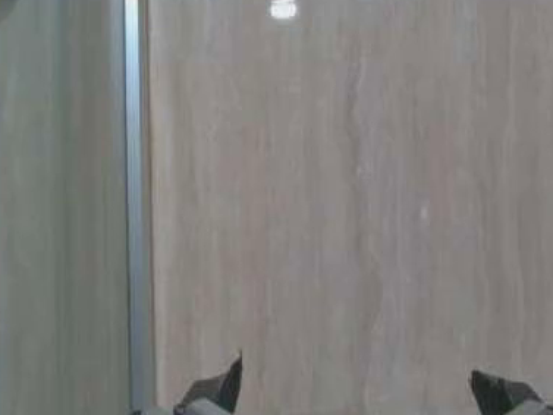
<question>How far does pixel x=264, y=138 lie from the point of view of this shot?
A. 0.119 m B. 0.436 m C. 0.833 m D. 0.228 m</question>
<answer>C. 0.833 m</answer>
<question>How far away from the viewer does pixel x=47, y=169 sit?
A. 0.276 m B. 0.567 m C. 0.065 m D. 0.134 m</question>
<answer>B. 0.567 m</answer>
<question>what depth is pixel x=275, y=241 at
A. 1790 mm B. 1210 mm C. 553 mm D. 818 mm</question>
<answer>D. 818 mm</answer>
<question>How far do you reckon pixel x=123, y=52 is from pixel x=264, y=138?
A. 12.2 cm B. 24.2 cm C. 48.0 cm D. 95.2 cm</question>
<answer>B. 24.2 cm</answer>
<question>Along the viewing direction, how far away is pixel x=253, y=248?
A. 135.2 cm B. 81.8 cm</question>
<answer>B. 81.8 cm</answer>
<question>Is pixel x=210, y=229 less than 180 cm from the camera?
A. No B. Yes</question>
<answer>B. Yes</answer>
